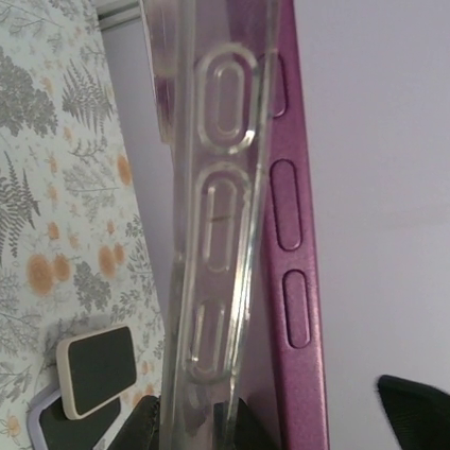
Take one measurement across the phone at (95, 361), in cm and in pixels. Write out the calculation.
Real size ≈ 7.5 cm
Opposite edges: (91, 333), (103, 406)
Size in the image = √((103 - 91)² + (406 - 333)²) = 74 px
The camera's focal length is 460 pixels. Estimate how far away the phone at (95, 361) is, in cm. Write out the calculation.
Depth = focal length · real size / size in the image = 460 · 7.5 / 74 = 46.6 cm
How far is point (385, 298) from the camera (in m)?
0.702
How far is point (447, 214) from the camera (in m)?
0.664
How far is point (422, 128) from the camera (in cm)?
65.7
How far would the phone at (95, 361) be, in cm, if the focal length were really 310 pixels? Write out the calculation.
Depth = focal length · real size / size in the image = 310 · 7.5 / 74 = 31.4 cm
